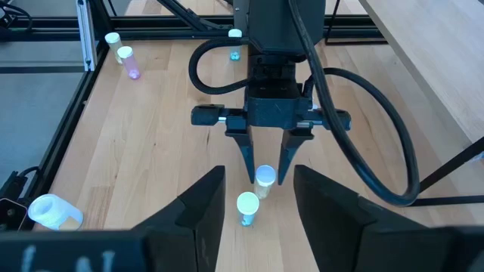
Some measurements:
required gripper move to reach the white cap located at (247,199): 0.004 m left, then 0.123 m down, then 0.152 m forward
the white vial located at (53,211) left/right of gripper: Left
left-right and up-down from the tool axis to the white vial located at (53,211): 0.235 m left, then 0.133 m down
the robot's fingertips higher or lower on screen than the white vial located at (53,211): Higher
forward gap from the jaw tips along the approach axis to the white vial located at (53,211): 0.139 m
